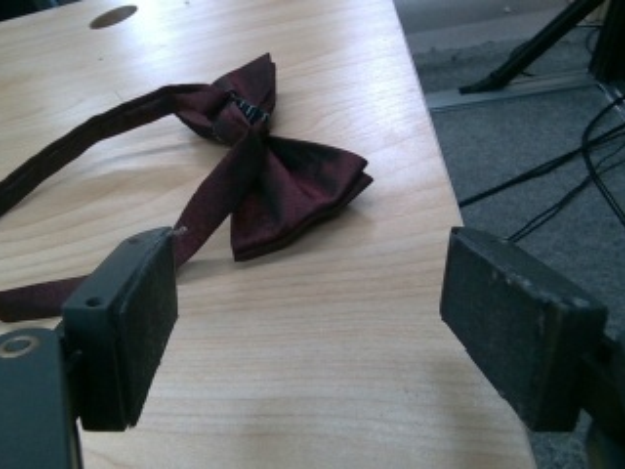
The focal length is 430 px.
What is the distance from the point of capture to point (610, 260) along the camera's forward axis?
2.856 feet

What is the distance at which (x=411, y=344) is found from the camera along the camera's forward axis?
0.130 metres

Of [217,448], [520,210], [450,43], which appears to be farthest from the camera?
[450,43]

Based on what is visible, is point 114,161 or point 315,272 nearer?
point 315,272

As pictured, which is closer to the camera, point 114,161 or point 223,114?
point 223,114

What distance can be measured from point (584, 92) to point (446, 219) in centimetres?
130.3

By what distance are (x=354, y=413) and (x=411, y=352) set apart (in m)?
0.024

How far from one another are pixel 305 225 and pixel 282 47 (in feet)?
0.528

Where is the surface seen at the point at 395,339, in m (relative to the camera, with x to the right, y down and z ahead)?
(0.025, 0.032, 0.132)

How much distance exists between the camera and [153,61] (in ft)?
0.984

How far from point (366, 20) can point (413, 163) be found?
0.144 meters

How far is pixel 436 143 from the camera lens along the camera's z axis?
0.184 meters

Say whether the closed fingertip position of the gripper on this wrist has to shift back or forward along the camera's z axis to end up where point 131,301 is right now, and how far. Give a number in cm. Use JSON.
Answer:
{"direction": "back", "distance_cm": 4.1}

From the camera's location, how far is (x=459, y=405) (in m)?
0.116

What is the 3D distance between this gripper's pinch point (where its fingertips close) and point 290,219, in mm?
51

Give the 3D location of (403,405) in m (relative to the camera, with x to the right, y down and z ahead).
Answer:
(0.025, 0.047, 0.119)

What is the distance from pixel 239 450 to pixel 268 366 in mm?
25

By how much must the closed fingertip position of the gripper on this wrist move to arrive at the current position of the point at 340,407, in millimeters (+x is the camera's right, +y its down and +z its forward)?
(9, 43, 9)

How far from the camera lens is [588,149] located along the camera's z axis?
1066 mm

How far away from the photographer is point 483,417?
0.114m

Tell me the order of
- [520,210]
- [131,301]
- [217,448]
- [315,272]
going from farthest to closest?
[520,210] → [315,272] → [217,448] → [131,301]

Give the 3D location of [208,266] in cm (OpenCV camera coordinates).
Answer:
(-4.1, 1.3, 16.4)

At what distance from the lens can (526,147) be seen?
1113 mm

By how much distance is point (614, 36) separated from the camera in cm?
113.0

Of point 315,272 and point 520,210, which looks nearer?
point 315,272

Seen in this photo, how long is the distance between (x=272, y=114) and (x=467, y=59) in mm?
1407

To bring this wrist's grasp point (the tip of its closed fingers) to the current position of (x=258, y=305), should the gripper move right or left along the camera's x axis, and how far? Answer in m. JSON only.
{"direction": "left", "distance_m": 0.018}
